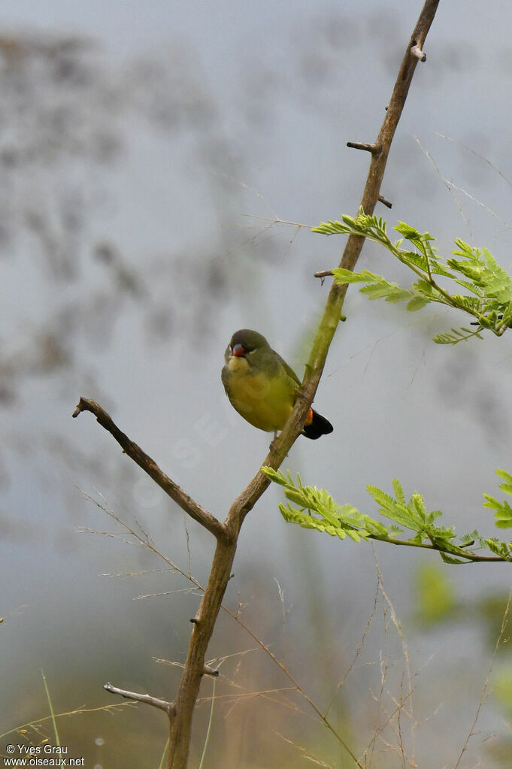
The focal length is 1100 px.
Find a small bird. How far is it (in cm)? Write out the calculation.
Position in the image: (265, 386)
Edge pixels: (229, 343), (313, 439)
Size in the image = sqrt((313 - 229)**2 + (439 - 343)**2) = 128 px
Actual size ~ 8.8 cm
Depth = focal length * actual size / size in the image = 1100 * 8.8 / 128 = 75.6 cm
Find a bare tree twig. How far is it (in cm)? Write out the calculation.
Position in the image: (278, 446)
Edge pixels: (171, 764), (429, 0)
Size in the image = sqrt((429 - 171)**2 + (764 - 0)**2) = 806 px
Actual size ~ 46.3 cm
Depth = focal length * actual size / size in the image = 1100 * 46.3 / 806 = 63.2 cm
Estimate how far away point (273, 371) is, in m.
0.753
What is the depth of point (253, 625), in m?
0.785
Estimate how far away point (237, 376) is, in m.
0.762
